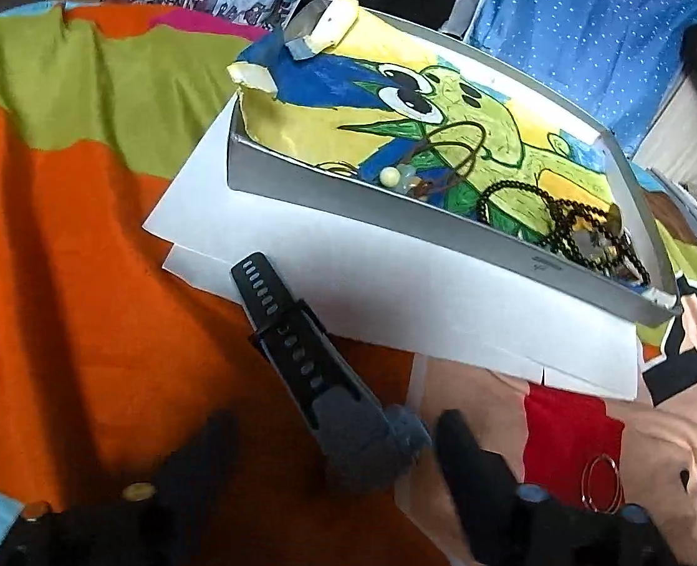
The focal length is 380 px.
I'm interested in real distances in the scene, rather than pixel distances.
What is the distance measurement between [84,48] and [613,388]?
1.685 ft

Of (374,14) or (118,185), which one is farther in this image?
(374,14)

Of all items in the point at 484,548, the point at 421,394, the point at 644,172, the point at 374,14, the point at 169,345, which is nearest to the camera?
the point at 484,548

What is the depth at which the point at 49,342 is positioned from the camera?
0.106 meters

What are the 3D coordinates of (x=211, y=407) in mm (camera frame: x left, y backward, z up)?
(46, -119, -42)

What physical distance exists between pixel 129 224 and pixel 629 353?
14.27 inches

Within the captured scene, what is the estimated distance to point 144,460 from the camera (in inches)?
3.86

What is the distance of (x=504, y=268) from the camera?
0.221 metres

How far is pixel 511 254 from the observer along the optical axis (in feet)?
0.667

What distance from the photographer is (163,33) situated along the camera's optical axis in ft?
0.929

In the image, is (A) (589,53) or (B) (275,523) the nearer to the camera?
(B) (275,523)

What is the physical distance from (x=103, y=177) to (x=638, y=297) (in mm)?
336

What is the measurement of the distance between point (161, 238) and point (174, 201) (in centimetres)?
2.6

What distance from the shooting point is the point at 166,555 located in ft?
0.178

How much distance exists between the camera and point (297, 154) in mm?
215

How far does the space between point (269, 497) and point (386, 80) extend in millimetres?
307

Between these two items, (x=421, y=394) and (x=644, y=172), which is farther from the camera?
(x=644, y=172)

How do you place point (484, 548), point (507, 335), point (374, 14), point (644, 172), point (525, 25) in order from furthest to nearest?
point (525, 25) → point (644, 172) → point (374, 14) → point (507, 335) → point (484, 548)

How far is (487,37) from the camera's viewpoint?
79.4 cm

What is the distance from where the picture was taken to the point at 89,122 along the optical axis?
7.17 inches

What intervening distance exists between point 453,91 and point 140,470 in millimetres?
360

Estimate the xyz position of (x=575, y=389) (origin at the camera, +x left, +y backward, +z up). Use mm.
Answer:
(-157, -223, -69)

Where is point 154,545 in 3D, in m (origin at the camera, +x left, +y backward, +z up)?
(0.038, -0.055, -0.051)
